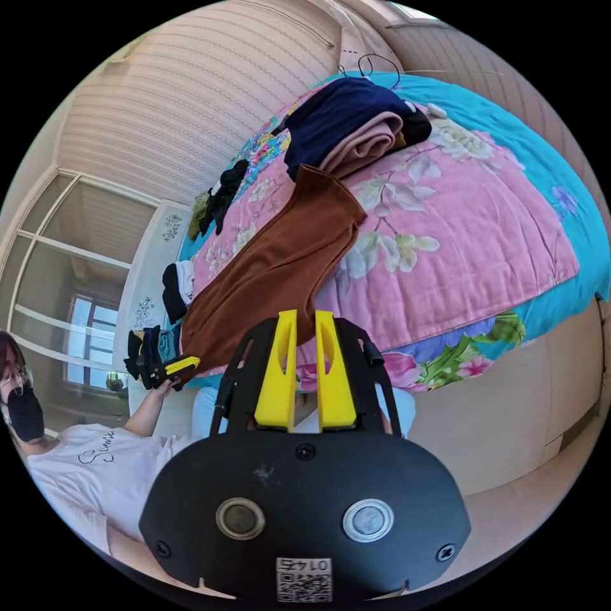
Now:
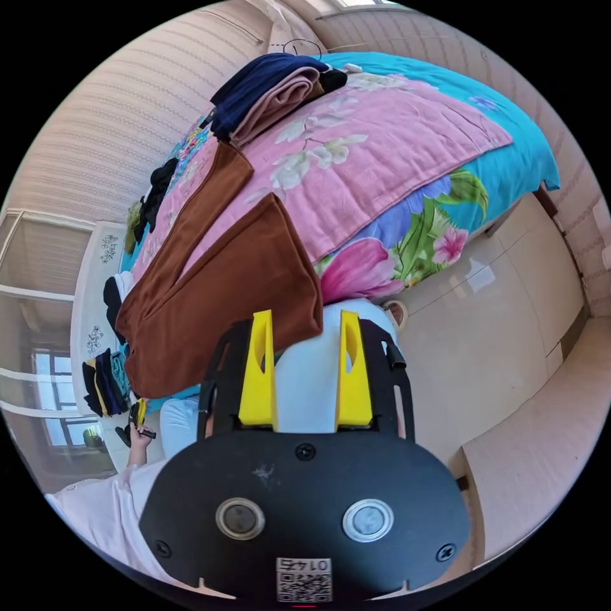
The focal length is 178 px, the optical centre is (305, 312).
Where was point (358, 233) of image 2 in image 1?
[398, 348]
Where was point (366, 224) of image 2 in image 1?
[407, 344]
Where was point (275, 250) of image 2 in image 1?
hidden
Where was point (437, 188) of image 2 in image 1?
[478, 328]
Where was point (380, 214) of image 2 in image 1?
[420, 340]
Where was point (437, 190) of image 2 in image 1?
[478, 330]
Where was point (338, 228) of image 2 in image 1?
[383, 337]
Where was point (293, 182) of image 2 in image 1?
[359, 271]
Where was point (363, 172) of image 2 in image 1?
[421, 294]
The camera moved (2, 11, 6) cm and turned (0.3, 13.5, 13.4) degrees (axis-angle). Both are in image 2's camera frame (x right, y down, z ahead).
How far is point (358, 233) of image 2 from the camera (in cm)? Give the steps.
Match in image 1: (398, 348)
Lens distortion: too large to triangulate
Depth by eye ≈ 17.7 cm
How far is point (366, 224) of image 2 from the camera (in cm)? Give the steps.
Match in image 1: (407, 344)
Lens distortion: too large to triangulate
Depth by eye ≈ 17.0 cm
